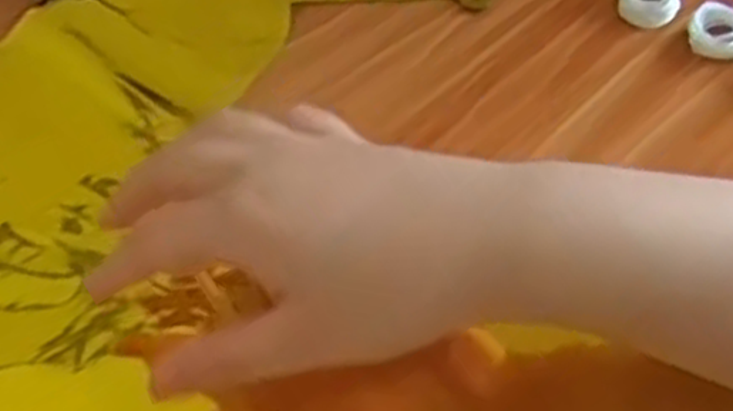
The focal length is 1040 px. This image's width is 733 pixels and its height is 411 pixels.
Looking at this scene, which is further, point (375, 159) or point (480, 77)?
point (480, 77)

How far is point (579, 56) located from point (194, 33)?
18.3 cm

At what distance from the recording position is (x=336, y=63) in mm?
479

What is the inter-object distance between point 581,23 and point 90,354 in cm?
26.4

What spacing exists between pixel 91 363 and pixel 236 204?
0.095 metres

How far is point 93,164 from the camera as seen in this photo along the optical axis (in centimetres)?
45.5

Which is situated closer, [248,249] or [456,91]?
[248,249]

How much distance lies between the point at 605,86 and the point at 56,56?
0.834ft

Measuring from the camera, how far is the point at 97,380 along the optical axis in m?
0.385

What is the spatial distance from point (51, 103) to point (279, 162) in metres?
0.173

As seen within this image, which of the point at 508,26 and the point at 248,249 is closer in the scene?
the point at 248,249

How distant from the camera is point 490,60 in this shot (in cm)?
47.8

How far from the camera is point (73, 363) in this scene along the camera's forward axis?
387 mm

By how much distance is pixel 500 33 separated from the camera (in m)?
0.488

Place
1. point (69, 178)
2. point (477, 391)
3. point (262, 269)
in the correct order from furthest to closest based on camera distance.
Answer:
1. point (69, 178)
2. point (477, 391)
3. point (262, 269)

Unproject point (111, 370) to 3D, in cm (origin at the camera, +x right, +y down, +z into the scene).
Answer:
(-9.2, 6.0, 38.7)

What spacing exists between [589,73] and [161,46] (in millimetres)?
201

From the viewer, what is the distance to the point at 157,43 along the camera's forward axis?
49.8 cm

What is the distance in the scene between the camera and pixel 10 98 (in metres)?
0.480

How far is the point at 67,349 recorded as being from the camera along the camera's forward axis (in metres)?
0.395

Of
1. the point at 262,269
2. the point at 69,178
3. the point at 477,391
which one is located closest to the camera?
the point at 262,269

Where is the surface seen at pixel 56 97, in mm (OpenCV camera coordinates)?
(-140, -49, 478)

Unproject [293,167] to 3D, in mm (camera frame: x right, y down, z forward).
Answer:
(-24, -13, 344)
